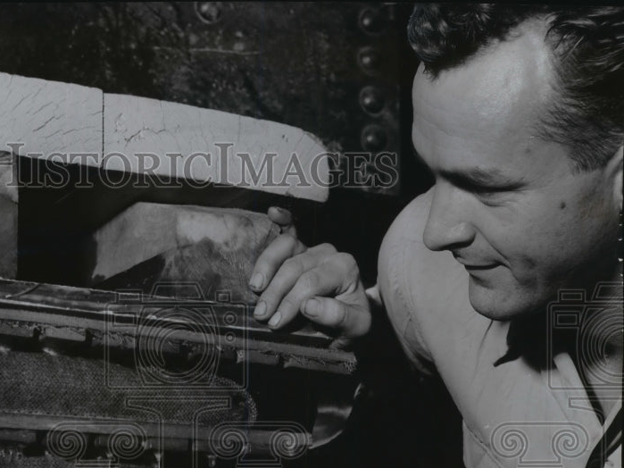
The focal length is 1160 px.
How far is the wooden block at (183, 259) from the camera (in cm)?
108.5
